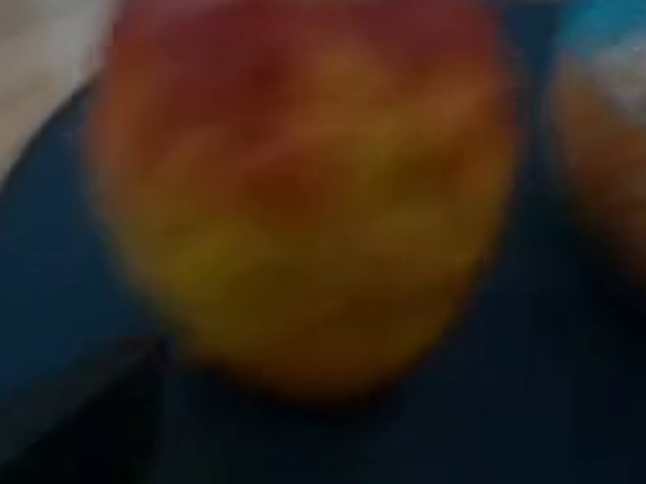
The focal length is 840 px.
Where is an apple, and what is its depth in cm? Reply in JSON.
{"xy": [307, 127], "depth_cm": 11.9}
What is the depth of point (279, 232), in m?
0.12
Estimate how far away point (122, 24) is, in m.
0.13
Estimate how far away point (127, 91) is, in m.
0.13
